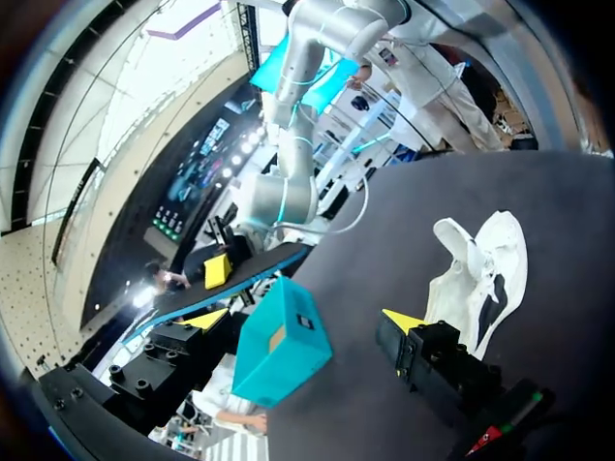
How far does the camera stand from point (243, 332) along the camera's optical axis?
2.388 ft

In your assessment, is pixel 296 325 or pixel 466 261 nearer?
pixel 466 261

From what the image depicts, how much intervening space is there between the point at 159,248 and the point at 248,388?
6.607m

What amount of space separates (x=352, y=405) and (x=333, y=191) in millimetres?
3293

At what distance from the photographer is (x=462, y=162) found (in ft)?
1.377

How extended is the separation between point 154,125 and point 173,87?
103.9 cm

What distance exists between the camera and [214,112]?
16.369 feet

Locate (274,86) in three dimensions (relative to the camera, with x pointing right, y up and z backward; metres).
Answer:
(-0.248, 1.101, -1.274)

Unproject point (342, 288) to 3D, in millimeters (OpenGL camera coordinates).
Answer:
(109, -179, -614)

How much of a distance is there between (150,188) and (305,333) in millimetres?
6324

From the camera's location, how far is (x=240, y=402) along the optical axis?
100.0 cm

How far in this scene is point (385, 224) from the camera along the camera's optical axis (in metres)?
0.617

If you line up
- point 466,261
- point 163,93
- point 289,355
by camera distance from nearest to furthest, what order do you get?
point 466,261, point 289,355, point 163,93

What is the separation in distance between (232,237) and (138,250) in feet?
23.139

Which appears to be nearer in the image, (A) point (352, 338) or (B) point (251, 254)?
(B) point (251, 254)

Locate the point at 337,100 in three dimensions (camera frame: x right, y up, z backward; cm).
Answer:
(62.0, 268.5, -358.1)

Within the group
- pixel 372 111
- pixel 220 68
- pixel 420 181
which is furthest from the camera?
pixel 220 68

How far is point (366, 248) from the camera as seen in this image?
634 mm

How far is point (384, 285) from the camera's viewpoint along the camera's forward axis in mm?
456

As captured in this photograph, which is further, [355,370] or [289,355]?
[289,355]

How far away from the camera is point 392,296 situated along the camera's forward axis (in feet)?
1.340

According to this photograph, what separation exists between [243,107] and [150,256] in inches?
216.99

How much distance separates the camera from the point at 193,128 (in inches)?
183.90
